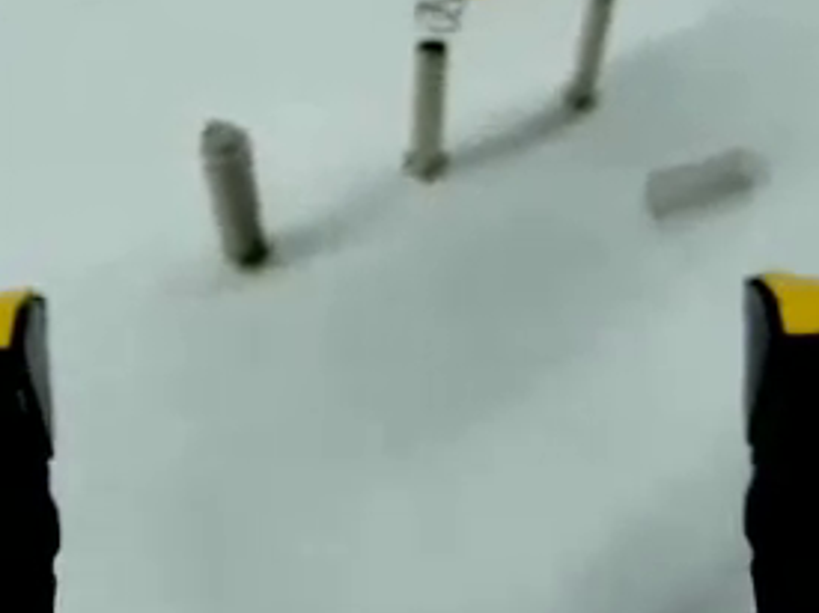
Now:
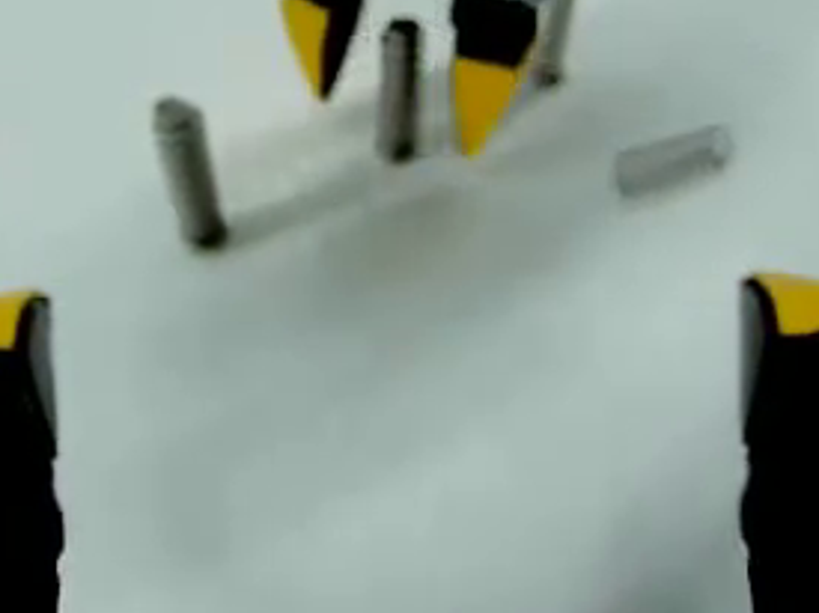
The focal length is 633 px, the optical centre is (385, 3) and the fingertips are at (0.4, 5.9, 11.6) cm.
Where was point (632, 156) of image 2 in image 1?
[663, 177]
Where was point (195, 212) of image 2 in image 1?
[238, 232]
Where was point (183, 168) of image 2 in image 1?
[227, 189]
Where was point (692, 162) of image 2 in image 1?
[721, 184]
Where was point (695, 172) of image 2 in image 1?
[724, 194]
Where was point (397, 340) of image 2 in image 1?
[427, 357]
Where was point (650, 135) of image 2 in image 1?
[682, 157]
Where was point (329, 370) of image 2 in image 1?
[360, 385]
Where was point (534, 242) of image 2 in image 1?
[562, 262]
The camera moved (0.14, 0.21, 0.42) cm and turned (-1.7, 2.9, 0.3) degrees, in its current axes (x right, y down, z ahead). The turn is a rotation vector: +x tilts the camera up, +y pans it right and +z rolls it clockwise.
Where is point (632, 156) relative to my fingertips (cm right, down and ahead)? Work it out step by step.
Match in image 1: (663, 177)
Lens distortion: too large to triangulate
Depth by eye ~ 22.3 cm
Right of the camera ~ 9.4 cm
Down from the camera ~ 5.8 cm
From the fingertips = (right, down, depth) - fingertips = (9.4, 5.8, 22.3) - (0.4, 5.9, 11.6) = (9.0, -0.1, 10.7) cm
If I closed now, would that point be between the fingertips? no
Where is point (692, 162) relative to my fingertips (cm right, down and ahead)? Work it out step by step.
Match in image 1: (721, 184)
Lens distortion: too large to triangulate
Depth by eye ~ 22.5 cm
Right of the camera ~ 12.2 cm
Down from the camera ~ 6.3 cm
From the fingertips = (right, down, depth) - fingertips = (12.2, 6.3, 22.5) - (0.4, 5.9, 11.6) = (11.8, 0.4, 10.9) cm
If I closed now, would that point be between the fingertips? no
